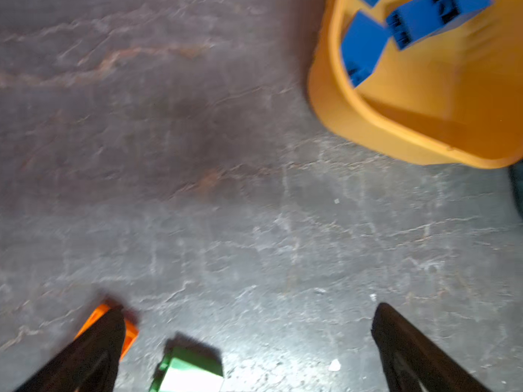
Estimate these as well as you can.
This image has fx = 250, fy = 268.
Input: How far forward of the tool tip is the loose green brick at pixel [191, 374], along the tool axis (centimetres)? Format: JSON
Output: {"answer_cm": 3.3}
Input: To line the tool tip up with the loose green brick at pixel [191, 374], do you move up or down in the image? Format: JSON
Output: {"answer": "down"}
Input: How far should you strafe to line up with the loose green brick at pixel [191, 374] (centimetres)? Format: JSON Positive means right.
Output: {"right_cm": -3.7}
